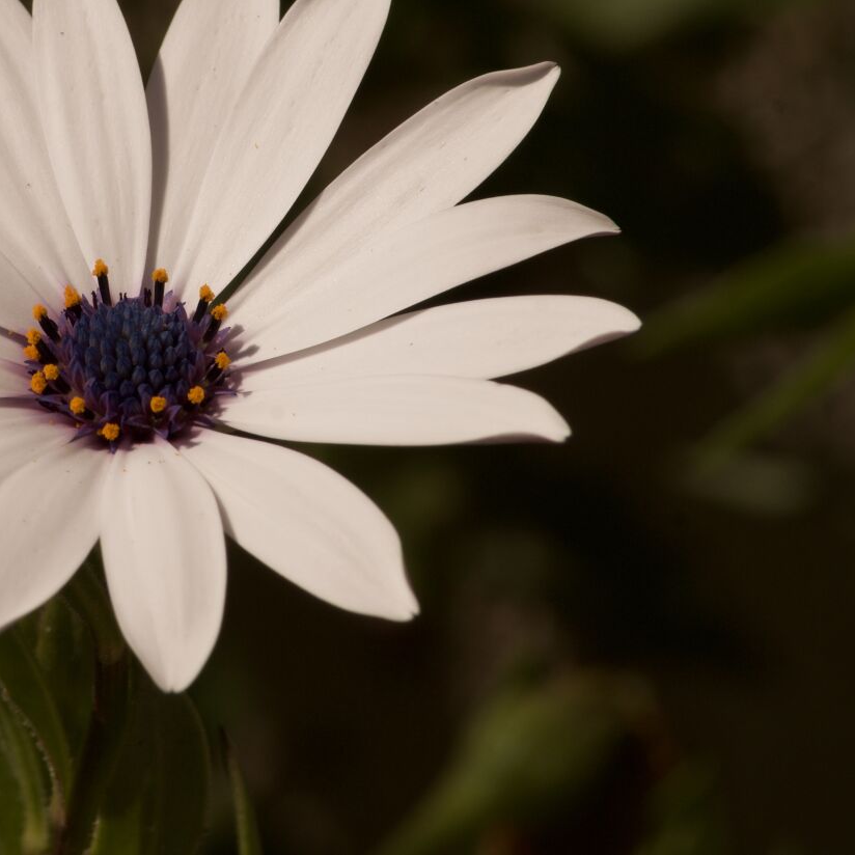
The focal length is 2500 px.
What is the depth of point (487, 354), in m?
0.140
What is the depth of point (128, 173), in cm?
16.3
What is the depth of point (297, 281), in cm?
16.0
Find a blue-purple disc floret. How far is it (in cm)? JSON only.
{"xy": [129, 361], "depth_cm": 16.5}
